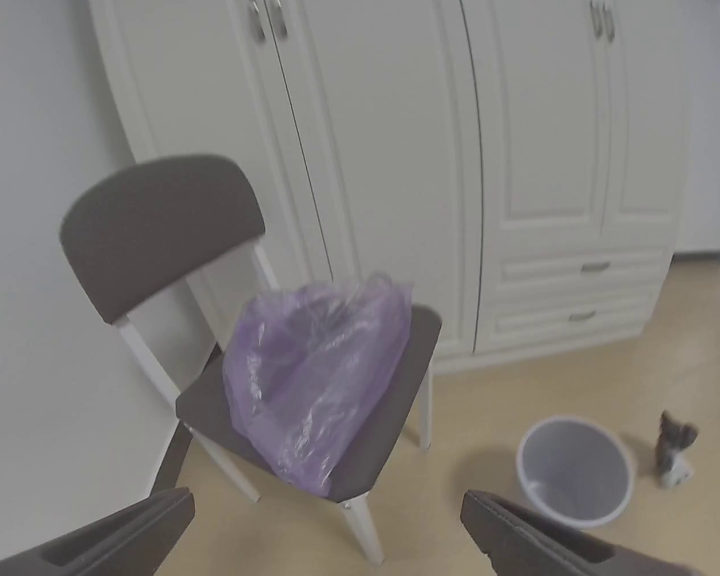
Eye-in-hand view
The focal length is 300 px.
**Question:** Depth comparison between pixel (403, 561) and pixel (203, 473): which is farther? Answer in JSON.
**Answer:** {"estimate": "pixel (203, 473)"}

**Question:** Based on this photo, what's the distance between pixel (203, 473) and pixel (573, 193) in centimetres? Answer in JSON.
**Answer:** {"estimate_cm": 134.0}

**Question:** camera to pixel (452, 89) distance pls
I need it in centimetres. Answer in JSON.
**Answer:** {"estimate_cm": 59.9}

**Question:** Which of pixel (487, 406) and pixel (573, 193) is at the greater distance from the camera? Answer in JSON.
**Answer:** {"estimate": "pixel (487, 406)"}

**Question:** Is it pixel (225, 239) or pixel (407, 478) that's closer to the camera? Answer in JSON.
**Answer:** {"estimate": "pixel (225, 239)"}

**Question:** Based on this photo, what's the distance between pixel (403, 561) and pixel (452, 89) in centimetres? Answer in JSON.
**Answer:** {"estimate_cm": 102.9}

